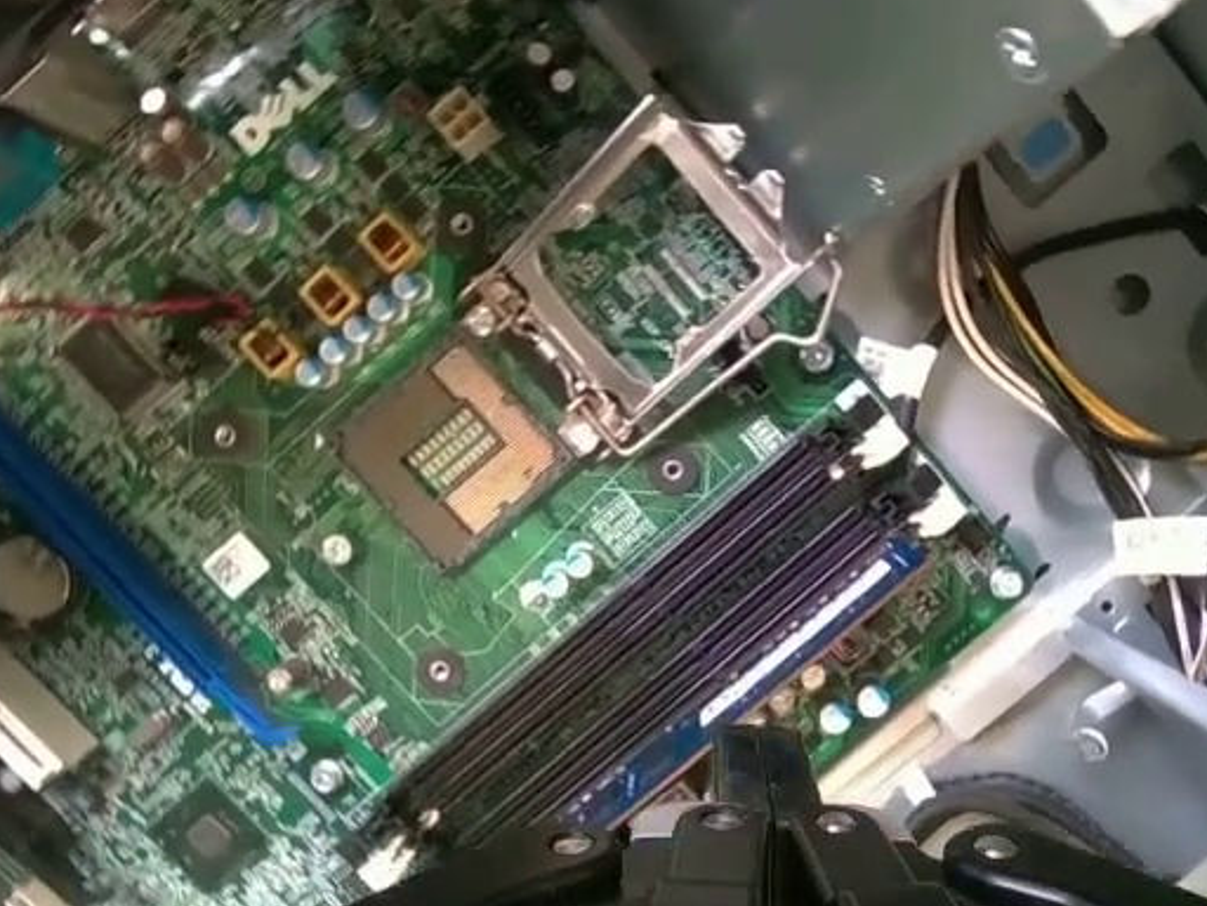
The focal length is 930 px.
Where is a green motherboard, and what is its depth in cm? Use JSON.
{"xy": [236, 444], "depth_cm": 21.7}
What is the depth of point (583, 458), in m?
0.220
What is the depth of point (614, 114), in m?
0.211
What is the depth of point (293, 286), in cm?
21.2
